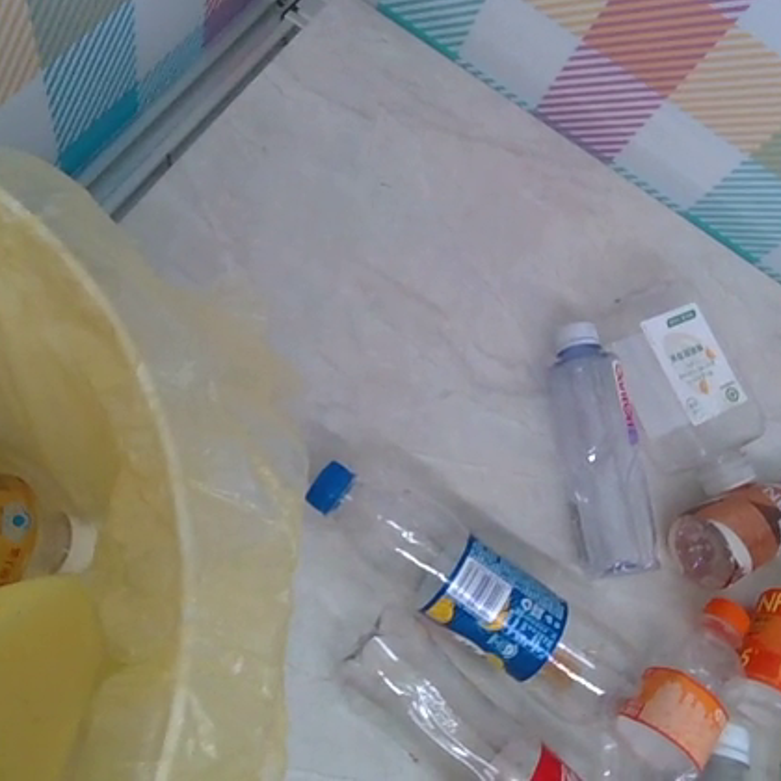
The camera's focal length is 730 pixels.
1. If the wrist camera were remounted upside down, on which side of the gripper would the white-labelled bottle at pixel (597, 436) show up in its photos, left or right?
Left
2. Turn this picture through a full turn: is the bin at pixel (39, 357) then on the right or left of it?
Left
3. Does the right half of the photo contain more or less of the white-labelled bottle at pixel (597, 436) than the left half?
More
